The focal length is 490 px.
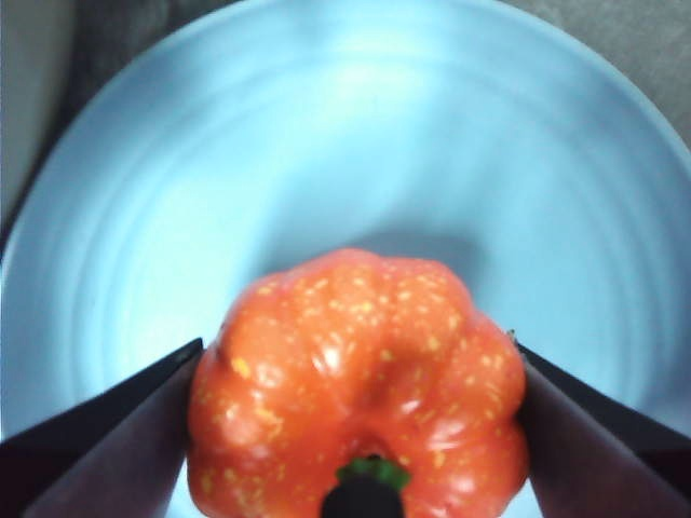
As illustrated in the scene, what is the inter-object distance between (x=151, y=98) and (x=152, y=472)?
96 mm

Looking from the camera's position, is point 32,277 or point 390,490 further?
point 32,277

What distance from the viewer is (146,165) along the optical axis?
0.14 meters

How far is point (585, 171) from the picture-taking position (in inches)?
5.76

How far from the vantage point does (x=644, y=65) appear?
15.6 cm

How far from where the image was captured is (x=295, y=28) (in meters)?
0.14

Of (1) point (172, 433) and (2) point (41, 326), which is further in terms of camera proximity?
(2) point (41, 326)

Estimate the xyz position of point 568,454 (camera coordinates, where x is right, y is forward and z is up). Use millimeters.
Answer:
(42, 97, -39)

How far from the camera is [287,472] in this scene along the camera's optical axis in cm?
9.7

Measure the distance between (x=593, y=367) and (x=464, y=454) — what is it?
7.5cm

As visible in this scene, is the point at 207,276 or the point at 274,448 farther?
the point at 207,276

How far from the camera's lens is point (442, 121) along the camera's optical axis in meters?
0.15

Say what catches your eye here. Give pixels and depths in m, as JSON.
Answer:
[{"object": "pumpkin", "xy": [363, 394], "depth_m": 0.097}, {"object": "plate", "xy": [356, 141], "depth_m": 0.154}]

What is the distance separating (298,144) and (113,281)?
0.07 meters

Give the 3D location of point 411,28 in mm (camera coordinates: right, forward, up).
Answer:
(16, 137, 64)

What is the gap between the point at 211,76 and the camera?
5.48 inches

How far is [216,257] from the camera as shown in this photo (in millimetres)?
155

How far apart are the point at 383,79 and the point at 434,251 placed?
5.5cm
